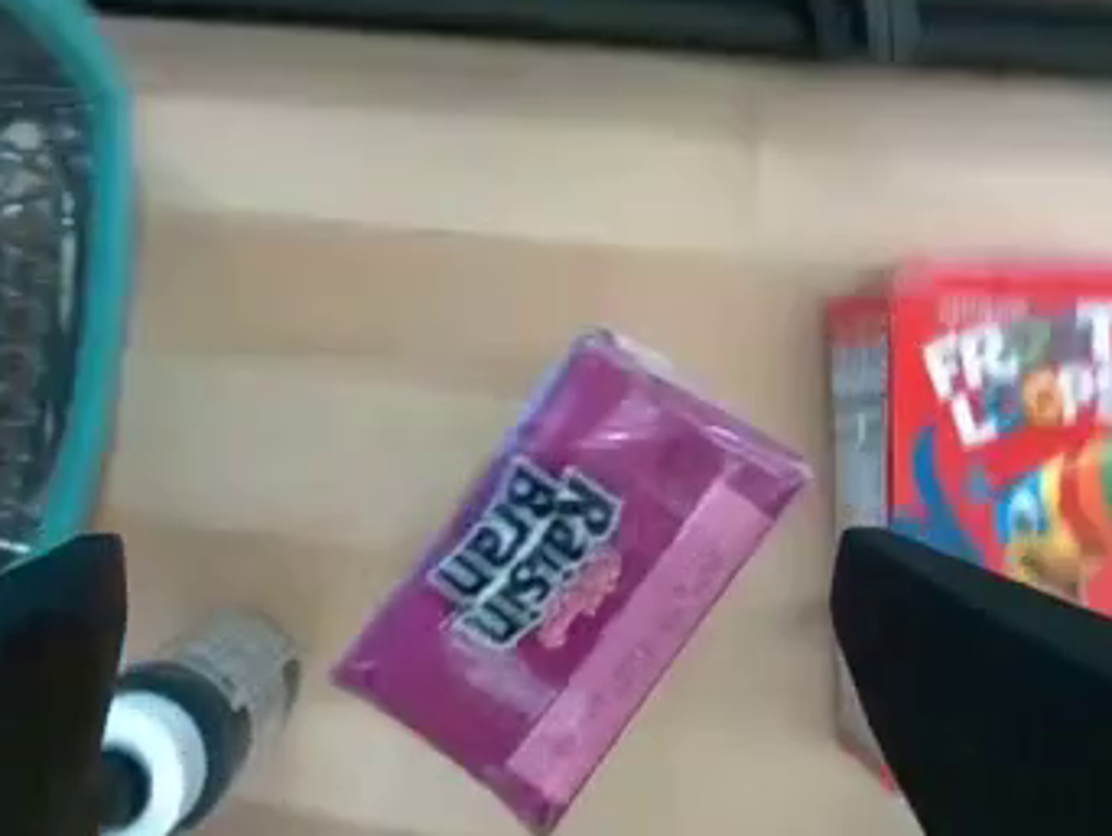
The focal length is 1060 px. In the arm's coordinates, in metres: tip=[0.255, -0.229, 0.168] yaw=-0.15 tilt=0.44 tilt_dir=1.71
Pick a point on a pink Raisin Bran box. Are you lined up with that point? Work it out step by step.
Pink Raisin Bran box: pixel (577, 583)
Spot straight below the gripper: (523, 548)
Offset right in the image ≈ 0.008 m
Offset up in the image ≈ -0.006 m
Image right, in the arm's axes = (cos(yaw), sin(yaw)) = (cos(-0.15), sin(-0.15)) = (0.989, -0.149)
Image up, in the arm's axes = (-sin(yaw), cos(yaw)) = (0.149, 0.989)
Move = offset right × image right + offset up × image up = 0.008 × (0.989, -0.149) + (-0.006) × (0.149, 0.989) = (0.007, -0.007) m
Goal = tip + move = (0.255, -0.229) + (0.007, -0.007) = (0.262, -0.236) m
Length of the move = √(0.007² + (-0.007)²) = 0.010 m
Lined up (within 0.02 m)? 0.010 < 0.02, so yes
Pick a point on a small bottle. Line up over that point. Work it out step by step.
Small bottle: pixel (170, 740)
Spot straight below the gripper: (523, 548)
Offset right in the image ≈ -0.066 m
Offset up in the image ≈ -0.038 m
Image right, in the arm's axes = (cos(yaw), sin(yaw)) = (cos(-0.15), sin(-0.15)) = (0.989, -0.149)
Image up, in the arm's axes = (-sin(yaw), cos(yaw)) = (0.149, 0.989)
Move = offset right × image right + offset up × image up = -0.066 × (0.989, -0.149) + (-0.038) × (0.149, 0.989) = (-0.071, -0.028) m
Goal = tip + move = (0.255, -0.229) + (-0.071, -0.028) = (0.184, -0.257) m
Length of the move = √((-0.071)² + (-0.028)²) = 0.076 m
Already lined up (within 0.02 m)? 0.076 ≥ 0.02, so no
